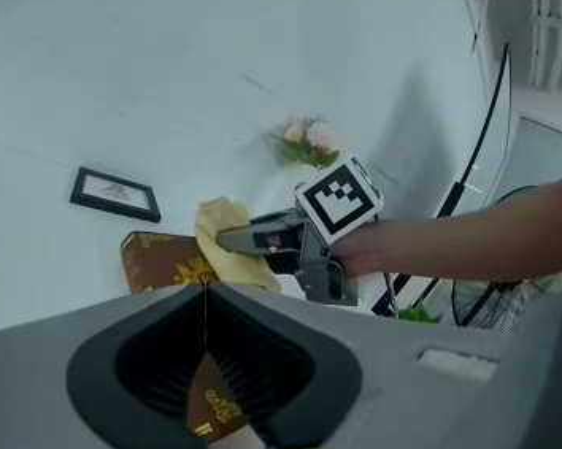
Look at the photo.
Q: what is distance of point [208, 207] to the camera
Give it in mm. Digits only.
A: 303
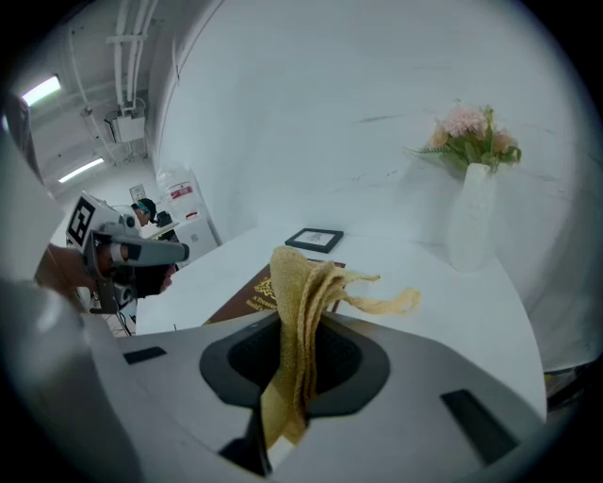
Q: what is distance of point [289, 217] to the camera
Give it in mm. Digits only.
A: 563
